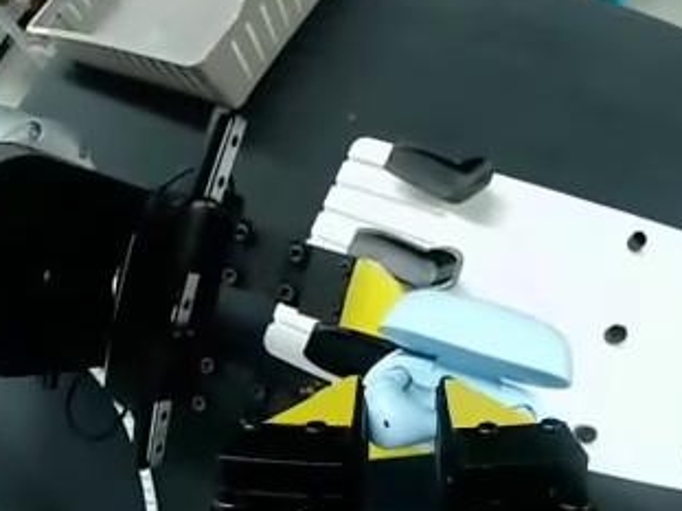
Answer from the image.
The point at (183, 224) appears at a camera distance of 14.5 cm.
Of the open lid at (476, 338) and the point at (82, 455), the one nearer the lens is the open lid at (476, 338).
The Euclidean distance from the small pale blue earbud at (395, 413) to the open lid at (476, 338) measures 2.7 cm.
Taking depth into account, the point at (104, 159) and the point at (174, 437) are 26.4 cm apart.
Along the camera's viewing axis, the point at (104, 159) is 39.9 cm out.
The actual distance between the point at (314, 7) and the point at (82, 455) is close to 44.3 cm.
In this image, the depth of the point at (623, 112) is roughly 27.9 cm.
